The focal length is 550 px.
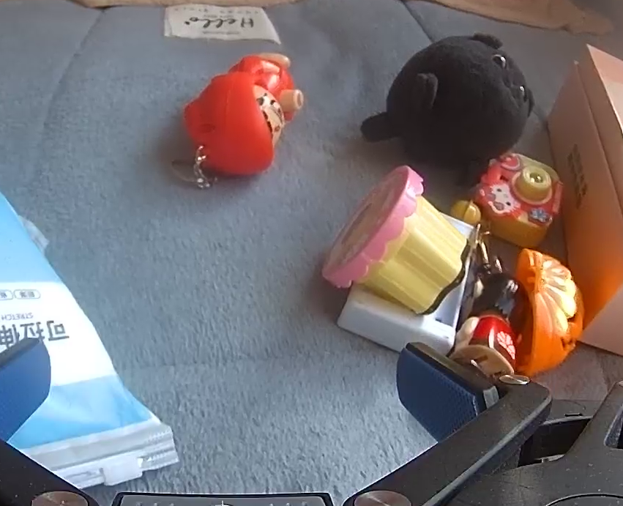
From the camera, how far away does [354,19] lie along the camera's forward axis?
1.390ft

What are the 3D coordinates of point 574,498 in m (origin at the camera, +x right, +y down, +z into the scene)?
(0.038, 0.035, 0.065)

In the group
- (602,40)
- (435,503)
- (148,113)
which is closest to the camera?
(435,503)

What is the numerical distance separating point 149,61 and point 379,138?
0.527 ft

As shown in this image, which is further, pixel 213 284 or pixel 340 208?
pixel 340 208

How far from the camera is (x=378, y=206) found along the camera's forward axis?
0.214 metres

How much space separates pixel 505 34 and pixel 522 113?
251 mm

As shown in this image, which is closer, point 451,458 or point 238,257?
point 451,458

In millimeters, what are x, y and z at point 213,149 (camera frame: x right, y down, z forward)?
(-46, -48, 250)

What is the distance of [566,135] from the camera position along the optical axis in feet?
1.057

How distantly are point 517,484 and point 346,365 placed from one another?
5.77 inches

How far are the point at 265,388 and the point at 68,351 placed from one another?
78 mm

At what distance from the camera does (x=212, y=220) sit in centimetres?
24.8

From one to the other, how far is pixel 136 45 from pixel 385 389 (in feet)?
0.939

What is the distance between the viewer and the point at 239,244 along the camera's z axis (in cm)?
24.2

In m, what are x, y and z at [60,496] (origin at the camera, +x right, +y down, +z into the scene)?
(-0.032, 0.033, 0.062)

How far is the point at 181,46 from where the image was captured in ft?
1.179

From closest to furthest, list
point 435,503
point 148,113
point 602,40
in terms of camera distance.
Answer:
1. point 435,503
2. point 148,113
3. point 602,40

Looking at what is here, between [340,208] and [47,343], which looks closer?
[47,343]

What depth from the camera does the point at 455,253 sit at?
0.212 meters

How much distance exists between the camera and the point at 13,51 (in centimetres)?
31.5

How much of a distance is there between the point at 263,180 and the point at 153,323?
10.3 centimetres

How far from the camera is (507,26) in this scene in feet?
1.589
